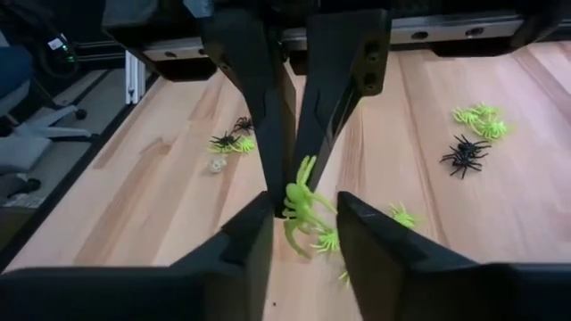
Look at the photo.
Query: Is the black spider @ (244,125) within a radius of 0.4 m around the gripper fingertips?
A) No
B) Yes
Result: B)
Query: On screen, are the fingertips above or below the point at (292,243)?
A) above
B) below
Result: A)
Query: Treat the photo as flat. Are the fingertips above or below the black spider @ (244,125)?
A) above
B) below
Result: B)
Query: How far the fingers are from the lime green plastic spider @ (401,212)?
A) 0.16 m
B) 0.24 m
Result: A)
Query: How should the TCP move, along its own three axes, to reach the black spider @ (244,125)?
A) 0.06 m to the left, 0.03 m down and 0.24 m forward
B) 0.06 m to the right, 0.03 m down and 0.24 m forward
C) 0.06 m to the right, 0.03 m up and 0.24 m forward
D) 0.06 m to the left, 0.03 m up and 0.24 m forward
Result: A)
